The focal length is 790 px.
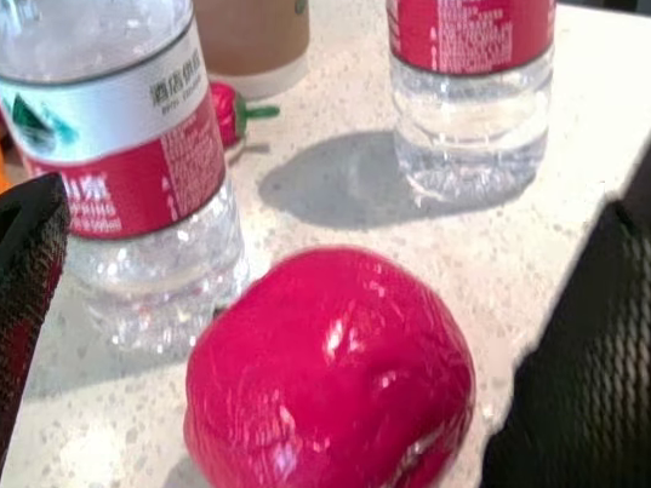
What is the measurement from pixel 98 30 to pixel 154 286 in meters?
0.093

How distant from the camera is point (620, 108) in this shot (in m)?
0.384

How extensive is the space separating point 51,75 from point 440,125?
0.159m

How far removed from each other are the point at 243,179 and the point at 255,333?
0.173 metres

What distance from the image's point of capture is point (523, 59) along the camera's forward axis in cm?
29.3

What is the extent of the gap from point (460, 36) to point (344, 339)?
0.137 meters

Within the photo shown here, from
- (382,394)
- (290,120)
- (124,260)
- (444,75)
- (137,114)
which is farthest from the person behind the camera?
(290,120)

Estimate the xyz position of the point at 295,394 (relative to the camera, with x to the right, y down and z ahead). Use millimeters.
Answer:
(-8, 36, 191)

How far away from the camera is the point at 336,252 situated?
0.722 ft

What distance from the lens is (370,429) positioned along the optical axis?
18.9cm

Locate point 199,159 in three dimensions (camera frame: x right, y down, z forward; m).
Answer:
(-0.040, -0.026, 0.245)

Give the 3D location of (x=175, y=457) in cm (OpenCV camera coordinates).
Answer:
(-4.9, 7.0, 25.6)

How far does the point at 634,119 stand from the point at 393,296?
22.4 cm

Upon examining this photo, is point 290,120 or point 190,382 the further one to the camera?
point 290,120

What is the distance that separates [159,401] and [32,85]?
11.9cm

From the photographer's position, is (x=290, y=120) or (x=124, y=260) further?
(x=290, y=120)

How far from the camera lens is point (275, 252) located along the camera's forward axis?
325 millimetres

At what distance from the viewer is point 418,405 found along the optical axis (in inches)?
7.70

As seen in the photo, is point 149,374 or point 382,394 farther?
point 149,374

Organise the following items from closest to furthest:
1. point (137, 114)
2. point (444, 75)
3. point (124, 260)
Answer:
point (137, 114)
point (124, 260)
point (444, 75)

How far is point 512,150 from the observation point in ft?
1.067

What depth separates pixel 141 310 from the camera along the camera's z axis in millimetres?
271

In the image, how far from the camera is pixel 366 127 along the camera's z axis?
0.387 metres
